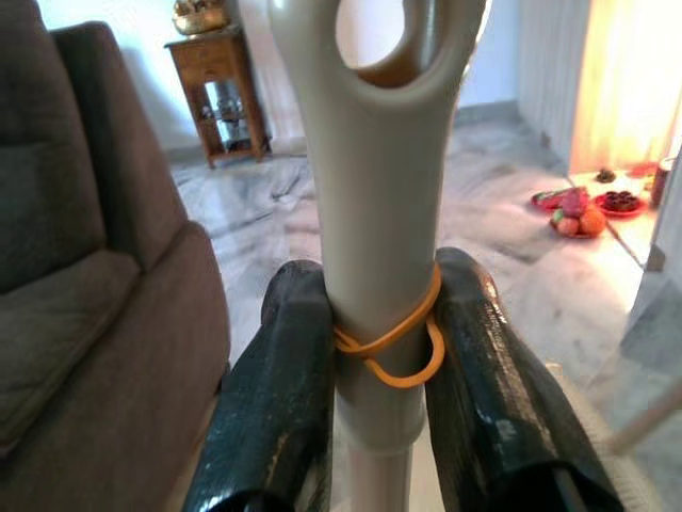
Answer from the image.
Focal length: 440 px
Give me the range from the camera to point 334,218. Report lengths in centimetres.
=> 7.0 cm
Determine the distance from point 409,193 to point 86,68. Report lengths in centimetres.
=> 86.0 cm
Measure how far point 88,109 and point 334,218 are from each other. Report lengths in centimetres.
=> 82.7 cm
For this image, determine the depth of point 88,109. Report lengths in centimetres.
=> 73.5 cm
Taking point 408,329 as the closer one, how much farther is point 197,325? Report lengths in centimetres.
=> 77.8 cm
